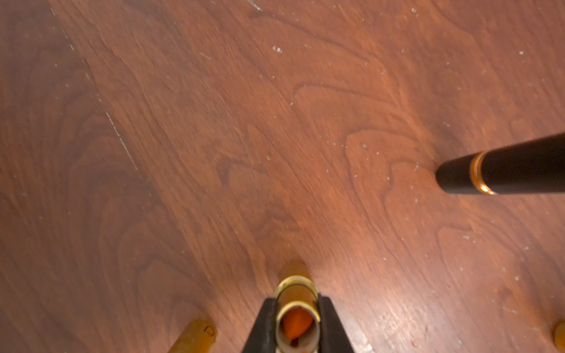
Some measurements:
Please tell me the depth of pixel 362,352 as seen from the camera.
13.5cm
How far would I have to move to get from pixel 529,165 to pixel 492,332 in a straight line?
10.7cm
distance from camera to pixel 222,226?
14.2cm
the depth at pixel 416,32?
14.4cm
